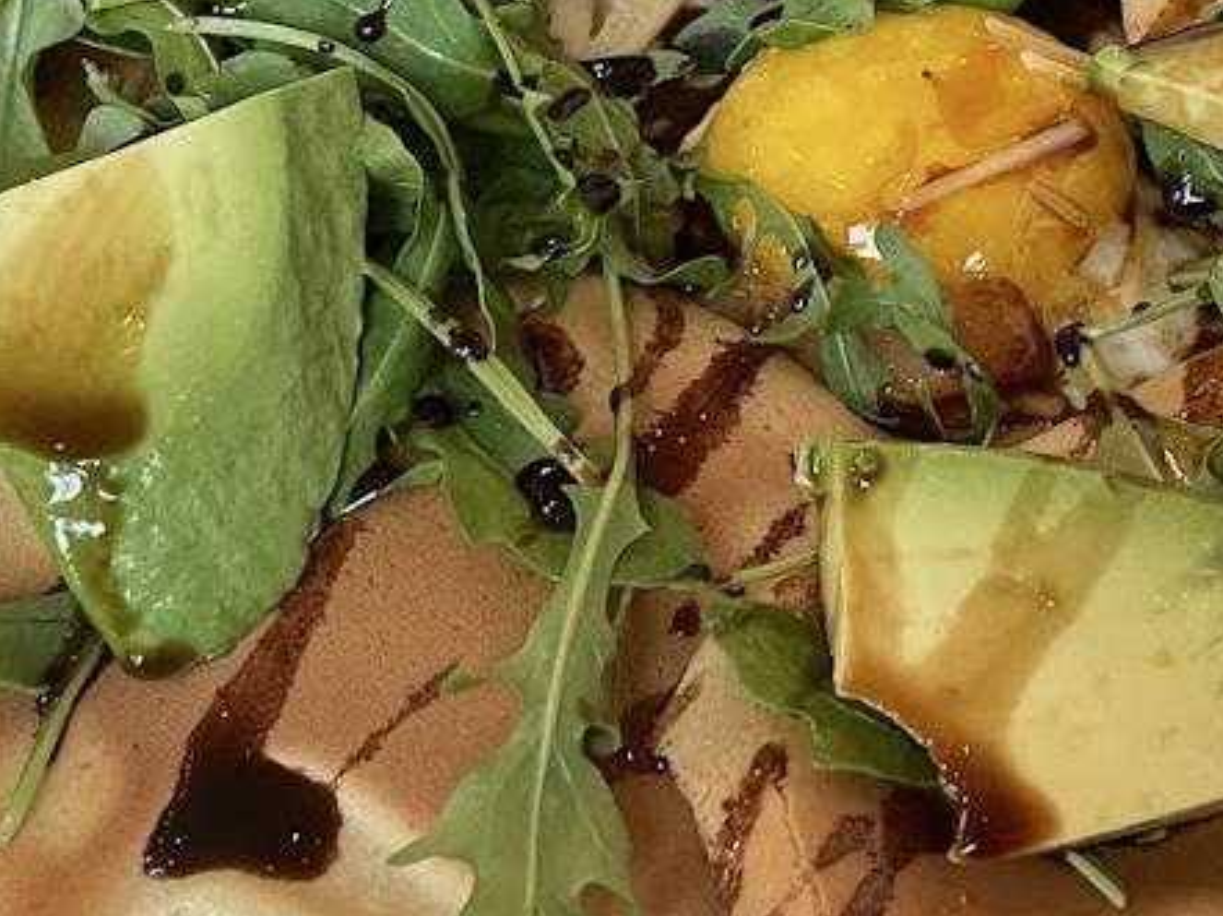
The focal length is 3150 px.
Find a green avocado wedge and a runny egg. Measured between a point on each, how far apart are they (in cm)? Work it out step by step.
Green avocado wedge: pixel (1105, 646), depth ~ 30.6 cm
Runny egg: pixel (936, 148), depth ~ 36.6 cm
Offset across the image ~ 5.6 cm
Depth offset = 36.6 - 30.6 = 6.0 cm
Total distance = sqrt(offset across the image**2 + depth offset**2) = sqrt(5.6**2 + 6.0**2) = 8.2 cm
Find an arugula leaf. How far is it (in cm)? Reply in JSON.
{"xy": [538, 859], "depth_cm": 30.7}
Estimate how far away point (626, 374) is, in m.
0.350
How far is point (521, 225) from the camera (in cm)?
36.5
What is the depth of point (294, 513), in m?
0.338
